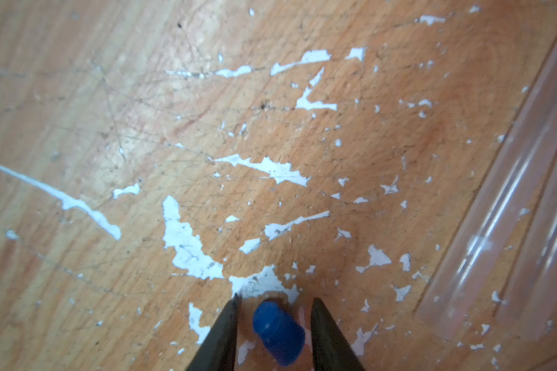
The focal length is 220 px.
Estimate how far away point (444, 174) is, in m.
0.097
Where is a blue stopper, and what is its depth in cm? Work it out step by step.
Pixel: (278, 330)
Opposite edges: (255, 310), (300, 354)
Apparent size = √((300 - 255)² + (354 - 310)²) = 63 px
Actual size ≈ 2.6 cm
Distance from the camera = focal length × actual size / apparent size = 220 × 2.6 / 63 = 9.1 cm
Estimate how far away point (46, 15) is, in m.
0.070
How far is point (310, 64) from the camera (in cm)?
8.1
